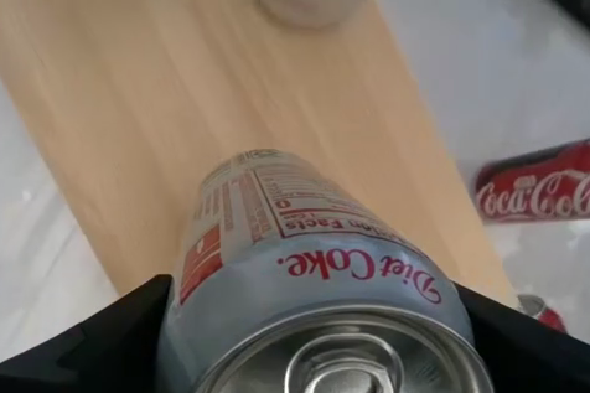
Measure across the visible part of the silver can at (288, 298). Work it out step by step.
Physical size ~ 5.7 cm
Edges: (170, 298), (457, 298)
Size in the image = 457 - 170 = 287 px
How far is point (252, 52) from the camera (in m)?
0.21
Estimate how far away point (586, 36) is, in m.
0.46
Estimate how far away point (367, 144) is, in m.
0.22
